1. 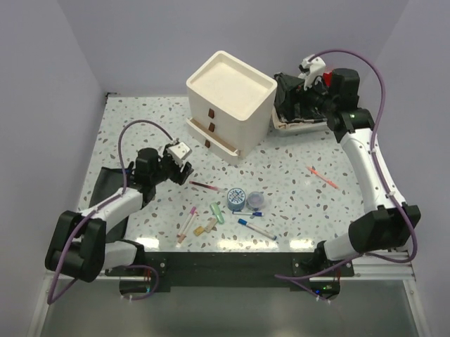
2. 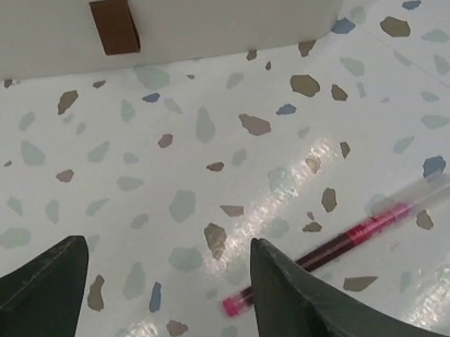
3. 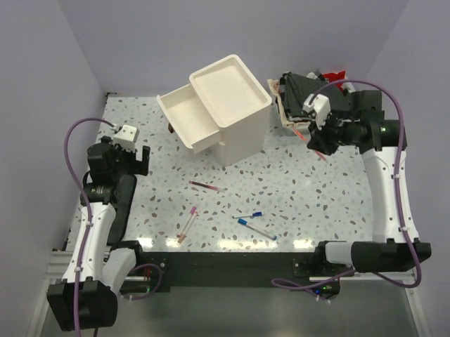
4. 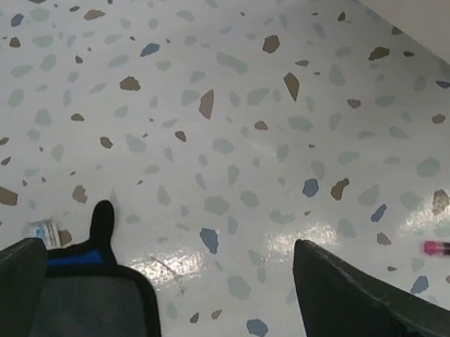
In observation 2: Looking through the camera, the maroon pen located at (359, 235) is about 231 mm away.
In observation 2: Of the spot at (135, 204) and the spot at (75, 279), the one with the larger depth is the spot at (135, 204).
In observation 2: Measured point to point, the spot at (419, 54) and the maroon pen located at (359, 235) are 124 mm apart.
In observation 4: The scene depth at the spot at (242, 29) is 391 mm.
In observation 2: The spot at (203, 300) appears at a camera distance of 229 mm.
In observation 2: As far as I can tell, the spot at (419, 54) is 273 mm from the camera.
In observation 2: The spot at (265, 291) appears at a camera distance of 127 mm.
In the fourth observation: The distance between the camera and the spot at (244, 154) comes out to 353 mm.
